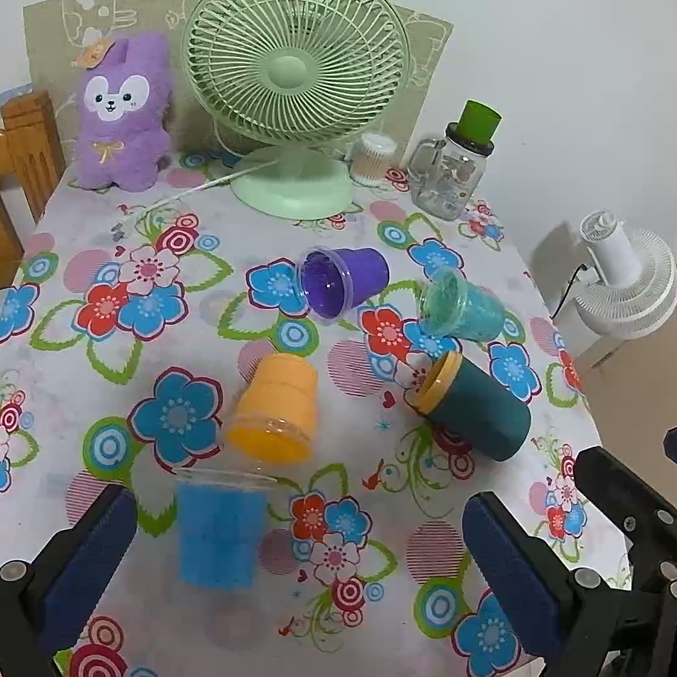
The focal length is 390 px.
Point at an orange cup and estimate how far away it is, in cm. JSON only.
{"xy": [274, 424], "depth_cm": 26.5}
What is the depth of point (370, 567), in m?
0.294
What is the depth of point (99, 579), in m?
0.084
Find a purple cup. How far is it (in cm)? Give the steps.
Position in the image: (331, 288)
Edge pixels: (303, 295), (378, 251)
Span in the image = sqrt((378 - 303)**2 + (295 - 251)**2) = 87 px
Real span ~ 9.2 cm
Depth = focal length * real span / span in the image = 390 * 9.2 / 87 = 41.2 cm
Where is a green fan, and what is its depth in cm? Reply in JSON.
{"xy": [295, 54], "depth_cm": 25.5}
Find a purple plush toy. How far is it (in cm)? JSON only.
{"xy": [120, 94], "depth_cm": 36.1}
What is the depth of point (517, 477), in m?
0.352
